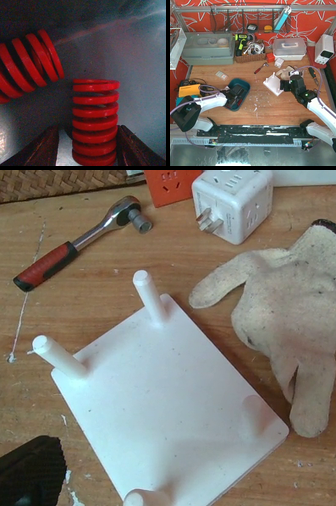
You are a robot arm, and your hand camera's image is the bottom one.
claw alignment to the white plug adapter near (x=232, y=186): right: 1.4 centimetres, up: 6.1 centimetres
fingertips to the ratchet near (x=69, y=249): 29.9 centimetres
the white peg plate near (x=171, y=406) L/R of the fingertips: left
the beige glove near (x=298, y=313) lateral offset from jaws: right: 6.6 centimetres
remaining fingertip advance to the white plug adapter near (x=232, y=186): 24.9 centimetres
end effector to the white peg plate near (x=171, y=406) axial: 12.6 centimetres
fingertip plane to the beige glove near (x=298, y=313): 17.4 centimetres
